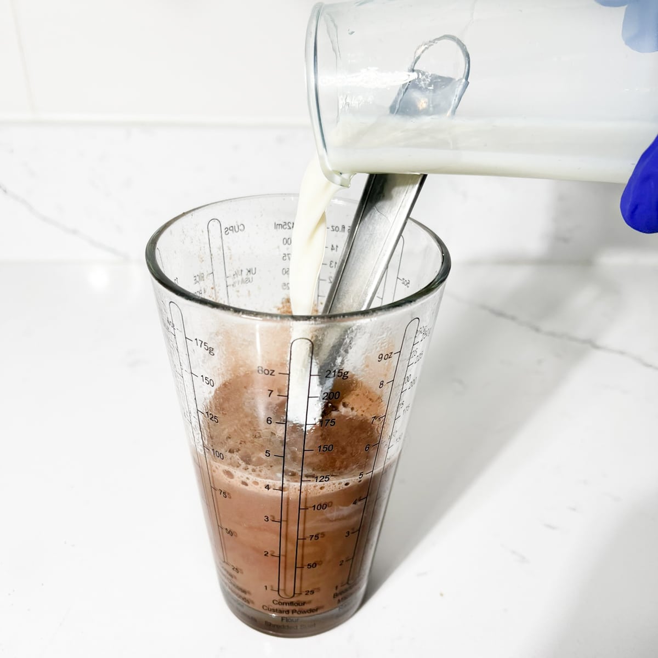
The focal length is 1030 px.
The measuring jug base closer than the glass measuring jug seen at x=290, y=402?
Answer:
no
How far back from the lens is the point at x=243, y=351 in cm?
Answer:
about 34.7 cm
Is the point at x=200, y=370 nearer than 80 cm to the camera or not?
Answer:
yes
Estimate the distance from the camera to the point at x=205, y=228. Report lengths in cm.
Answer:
about 39.9 cm
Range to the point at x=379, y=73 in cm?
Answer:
about 35.0 cm
